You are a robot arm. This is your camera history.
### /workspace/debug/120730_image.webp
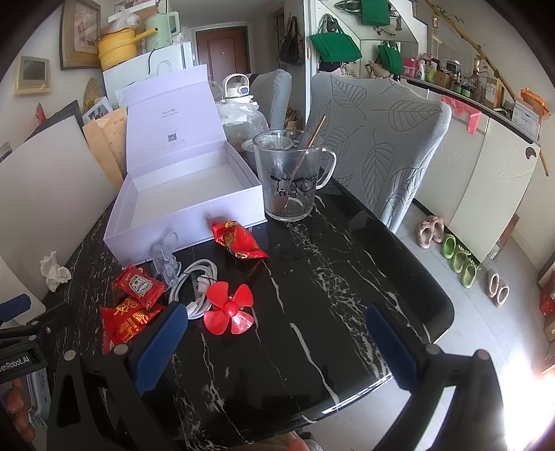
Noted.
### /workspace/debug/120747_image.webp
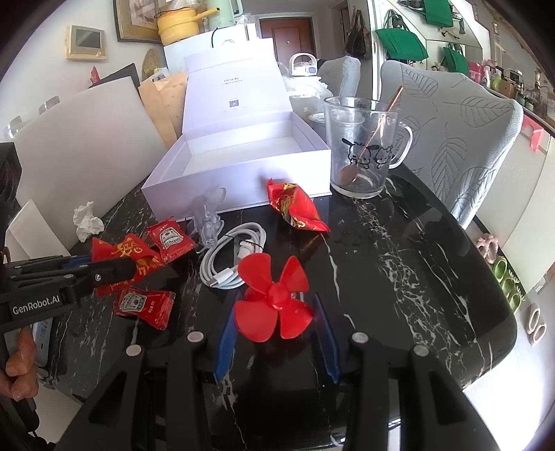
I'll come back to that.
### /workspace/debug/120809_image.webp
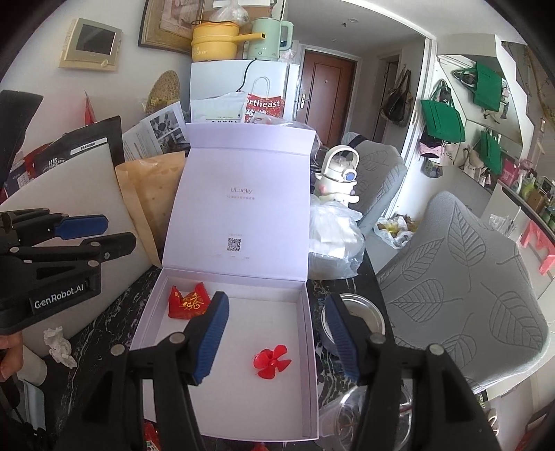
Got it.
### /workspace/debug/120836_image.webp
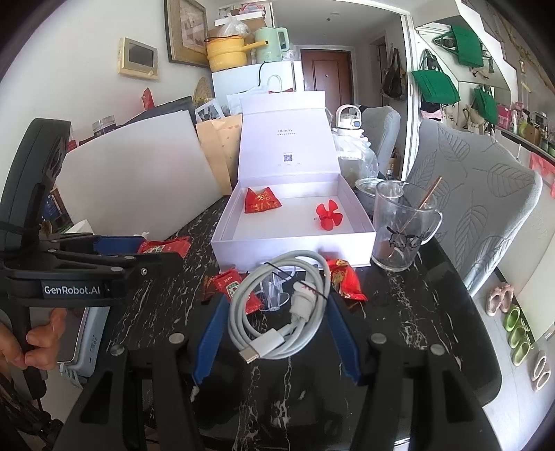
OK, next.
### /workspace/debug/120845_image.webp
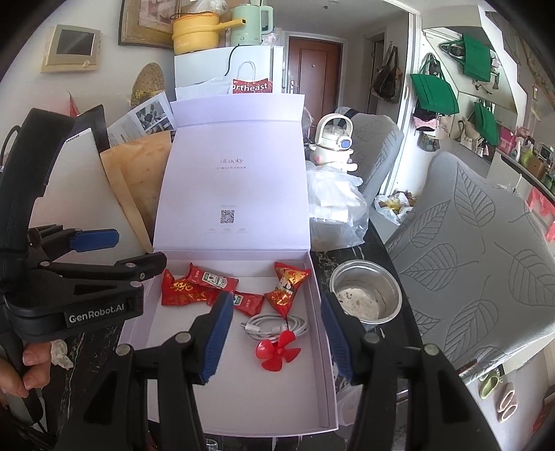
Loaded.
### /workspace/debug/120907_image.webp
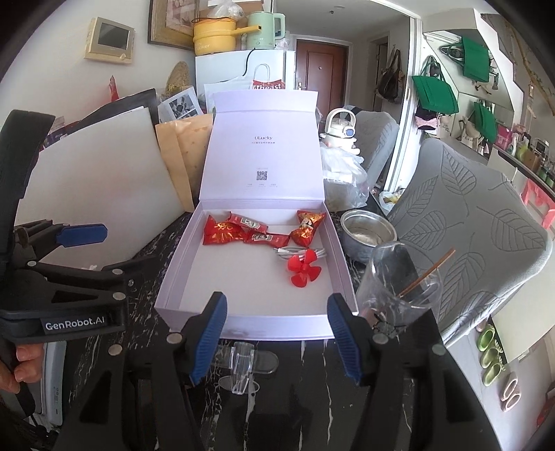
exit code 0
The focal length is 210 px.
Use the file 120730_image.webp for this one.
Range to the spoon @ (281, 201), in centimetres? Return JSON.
{"value_cm": 26.8}

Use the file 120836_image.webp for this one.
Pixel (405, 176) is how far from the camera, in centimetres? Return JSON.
{"value_cm": 187.0}

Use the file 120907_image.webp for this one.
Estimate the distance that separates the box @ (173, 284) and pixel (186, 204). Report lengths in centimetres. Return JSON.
{"value_cm": 22.2}

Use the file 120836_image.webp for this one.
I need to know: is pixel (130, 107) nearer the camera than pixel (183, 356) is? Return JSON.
{"value": false}

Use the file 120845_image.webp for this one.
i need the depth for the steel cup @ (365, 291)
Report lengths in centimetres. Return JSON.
{"value_cm": 29.1}

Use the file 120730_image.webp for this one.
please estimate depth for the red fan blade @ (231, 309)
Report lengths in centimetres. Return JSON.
{"value_cm": 18.1}

